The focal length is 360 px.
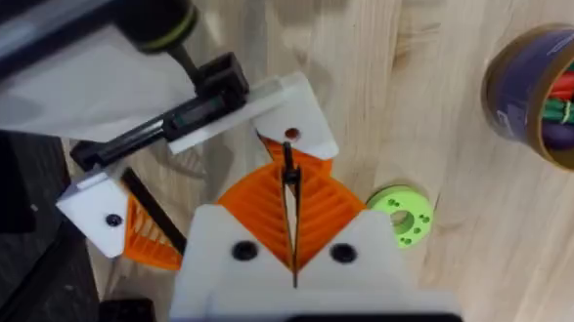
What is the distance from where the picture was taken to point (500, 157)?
45.5cm

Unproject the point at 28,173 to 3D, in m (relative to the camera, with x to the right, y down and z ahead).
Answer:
(-0.966, 0.046, 1.331)

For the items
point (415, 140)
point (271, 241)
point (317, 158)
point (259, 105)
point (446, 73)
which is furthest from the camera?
point (415, 140)

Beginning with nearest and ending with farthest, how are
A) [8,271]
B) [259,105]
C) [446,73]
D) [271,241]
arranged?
[271,241], [259,105], [446,73], [8,271]

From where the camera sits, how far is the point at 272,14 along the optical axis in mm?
356

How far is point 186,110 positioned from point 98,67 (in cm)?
7.4

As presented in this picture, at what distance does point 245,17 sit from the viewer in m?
0.35

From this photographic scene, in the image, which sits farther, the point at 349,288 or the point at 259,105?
the point at 259,105

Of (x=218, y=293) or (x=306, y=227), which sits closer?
(x=218, y=293)

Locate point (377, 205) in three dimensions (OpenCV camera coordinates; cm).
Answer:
(11.2, 5.5, 44.0)

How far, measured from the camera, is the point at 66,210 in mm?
223

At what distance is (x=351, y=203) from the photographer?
0.15m

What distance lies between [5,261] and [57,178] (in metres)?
0.49

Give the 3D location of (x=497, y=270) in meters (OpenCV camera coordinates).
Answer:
(0.315, 0.165, 0.538)

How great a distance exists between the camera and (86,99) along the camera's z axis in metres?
0.13

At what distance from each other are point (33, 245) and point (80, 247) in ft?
4.58

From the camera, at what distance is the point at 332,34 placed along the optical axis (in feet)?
1.21

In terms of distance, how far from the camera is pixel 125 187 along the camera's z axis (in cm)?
23.1

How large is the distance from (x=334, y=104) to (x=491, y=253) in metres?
0.34

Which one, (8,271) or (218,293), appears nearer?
(218,293)

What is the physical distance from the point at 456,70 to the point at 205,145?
0.29 metres

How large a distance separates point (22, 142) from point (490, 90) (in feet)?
4.83

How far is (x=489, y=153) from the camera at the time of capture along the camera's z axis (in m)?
0.45
